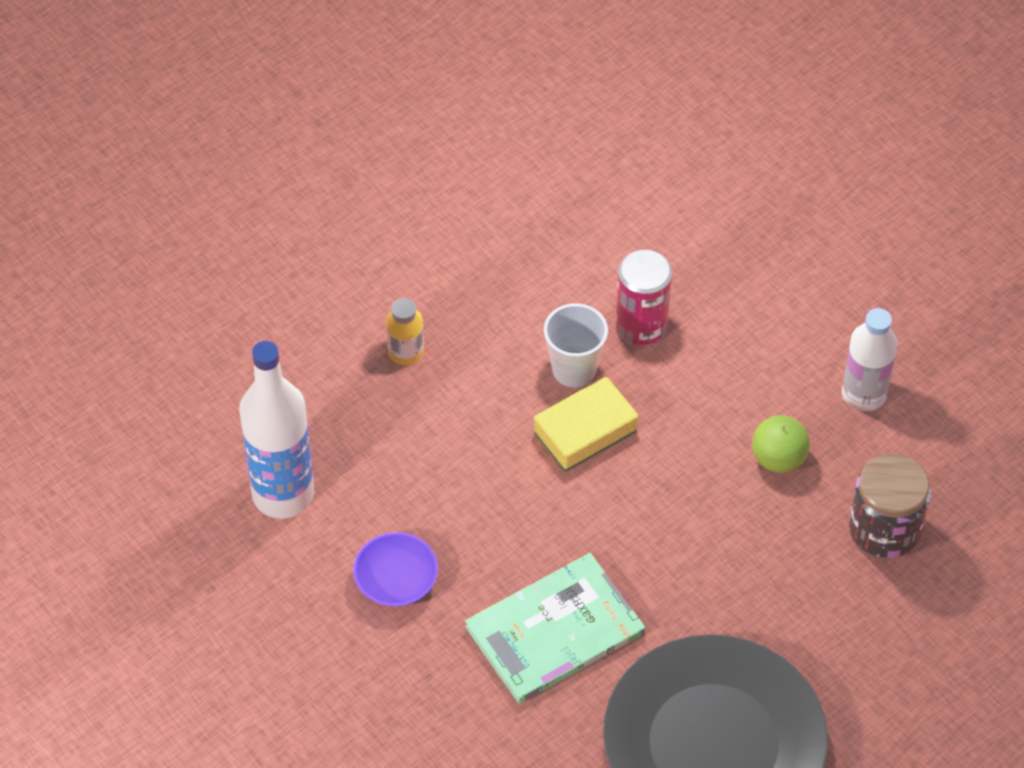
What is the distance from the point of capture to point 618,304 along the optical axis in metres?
3.41

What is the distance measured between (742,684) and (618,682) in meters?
0.15

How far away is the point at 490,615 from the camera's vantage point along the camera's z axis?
3215 millimetres

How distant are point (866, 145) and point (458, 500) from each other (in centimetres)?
76.9

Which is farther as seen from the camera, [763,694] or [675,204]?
[675,204]

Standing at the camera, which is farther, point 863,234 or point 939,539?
point 863,234

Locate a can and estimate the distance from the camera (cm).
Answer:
[643,297], 335.7 cm

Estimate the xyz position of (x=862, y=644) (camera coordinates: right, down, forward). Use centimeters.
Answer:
(41.2, 30.6, 321.2)

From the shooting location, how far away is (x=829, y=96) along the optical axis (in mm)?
3676

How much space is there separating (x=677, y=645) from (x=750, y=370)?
1.368ft

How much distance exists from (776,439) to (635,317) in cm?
24.3

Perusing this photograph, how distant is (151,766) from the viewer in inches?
122.92

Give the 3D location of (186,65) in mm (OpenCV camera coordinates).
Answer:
(-441, -431, 3704)

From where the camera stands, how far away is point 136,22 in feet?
12.29

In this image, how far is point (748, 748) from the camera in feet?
10.28

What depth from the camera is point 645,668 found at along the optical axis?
3.17 m

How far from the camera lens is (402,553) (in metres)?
3.27

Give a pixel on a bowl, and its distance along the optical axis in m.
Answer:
(395, 569), 3.262 m

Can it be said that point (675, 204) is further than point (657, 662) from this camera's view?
Yes
